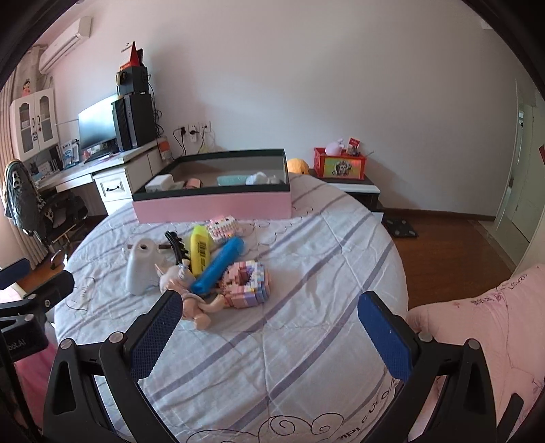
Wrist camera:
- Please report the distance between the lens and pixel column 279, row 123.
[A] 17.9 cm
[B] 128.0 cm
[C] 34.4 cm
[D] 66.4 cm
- B
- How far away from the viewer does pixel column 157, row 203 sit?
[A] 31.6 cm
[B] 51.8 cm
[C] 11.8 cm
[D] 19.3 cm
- A
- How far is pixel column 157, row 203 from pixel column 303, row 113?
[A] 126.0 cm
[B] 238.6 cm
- A
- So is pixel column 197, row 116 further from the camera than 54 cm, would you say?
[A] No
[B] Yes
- B
